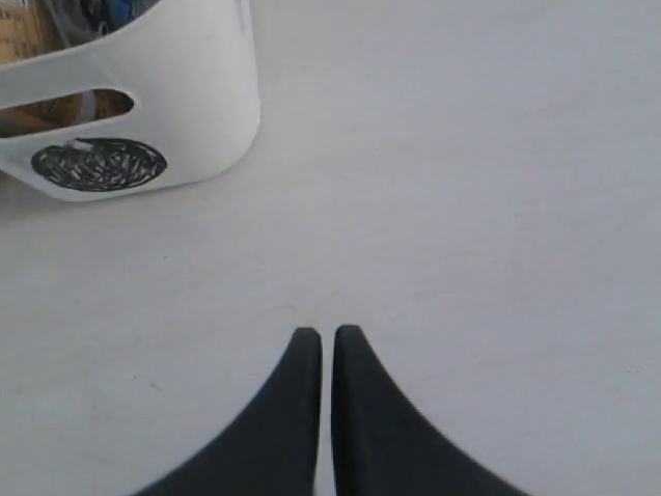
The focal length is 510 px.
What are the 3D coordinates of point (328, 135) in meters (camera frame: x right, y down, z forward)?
(-0.001, -0.073, 0.330)

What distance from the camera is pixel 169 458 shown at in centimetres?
28.4

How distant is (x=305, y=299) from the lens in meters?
0.301

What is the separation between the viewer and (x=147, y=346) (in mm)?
305

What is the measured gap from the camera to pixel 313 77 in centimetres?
34.4

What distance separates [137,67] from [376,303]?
0.565 ft

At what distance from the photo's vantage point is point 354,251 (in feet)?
1.002

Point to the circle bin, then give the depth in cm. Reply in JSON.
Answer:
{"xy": [197, 92], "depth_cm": 24.8}

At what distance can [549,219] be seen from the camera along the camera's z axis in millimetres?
296

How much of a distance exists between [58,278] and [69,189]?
59 mm

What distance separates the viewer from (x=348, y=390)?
0.291ft

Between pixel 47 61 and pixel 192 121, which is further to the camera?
pixel 192 121

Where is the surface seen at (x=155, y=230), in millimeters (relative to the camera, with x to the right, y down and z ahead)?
(-112, -11, 327)

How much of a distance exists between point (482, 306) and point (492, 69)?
15.5 centimetres

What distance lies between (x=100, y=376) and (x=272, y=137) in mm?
179

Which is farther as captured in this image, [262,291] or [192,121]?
[262,291]

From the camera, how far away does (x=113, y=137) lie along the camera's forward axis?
10.08 inches

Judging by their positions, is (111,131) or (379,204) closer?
(111,131)
